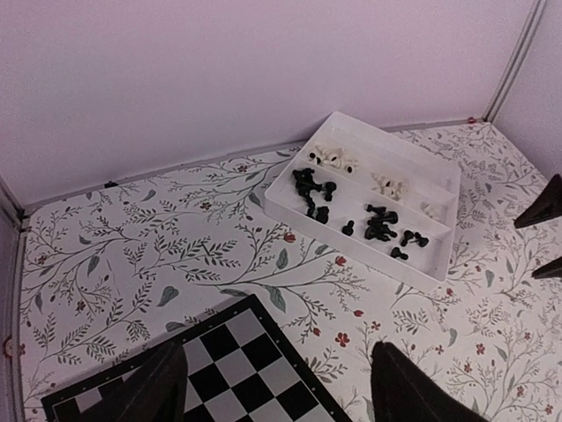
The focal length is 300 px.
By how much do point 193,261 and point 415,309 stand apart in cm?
28.9

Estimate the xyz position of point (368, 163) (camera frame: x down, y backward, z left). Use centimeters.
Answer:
(-8.3, -51.2, -15.4)

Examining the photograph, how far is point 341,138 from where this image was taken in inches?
21.57

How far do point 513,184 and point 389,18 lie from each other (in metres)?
0.447

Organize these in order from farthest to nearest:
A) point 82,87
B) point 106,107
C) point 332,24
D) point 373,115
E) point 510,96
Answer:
point 510,96, point 373,115, point 332,24, point 106,107, point 82,87

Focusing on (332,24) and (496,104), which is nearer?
(332,24)

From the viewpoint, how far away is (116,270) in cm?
34.0

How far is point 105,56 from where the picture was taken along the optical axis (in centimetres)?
30.5

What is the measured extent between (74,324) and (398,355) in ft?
1.190

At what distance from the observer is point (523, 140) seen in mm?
654

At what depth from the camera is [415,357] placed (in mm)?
305

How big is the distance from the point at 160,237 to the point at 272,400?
0.247 m

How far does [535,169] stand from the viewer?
594 mm

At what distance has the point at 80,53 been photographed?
285 mm

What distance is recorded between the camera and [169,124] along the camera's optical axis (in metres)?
0.425

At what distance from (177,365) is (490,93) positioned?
3.115ft

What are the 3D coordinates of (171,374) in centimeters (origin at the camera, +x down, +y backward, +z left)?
(5.1, -8.0, 3.4)

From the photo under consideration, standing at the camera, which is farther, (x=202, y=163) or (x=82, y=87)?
(x=202, y=163)

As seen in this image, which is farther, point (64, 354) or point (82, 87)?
point (82, 87)

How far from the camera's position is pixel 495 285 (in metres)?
0.371

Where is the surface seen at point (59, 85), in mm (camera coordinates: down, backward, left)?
(-166, -299, 293)

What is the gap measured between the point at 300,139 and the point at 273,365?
40.5cm

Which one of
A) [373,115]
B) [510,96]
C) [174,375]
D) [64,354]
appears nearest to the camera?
[174,375]
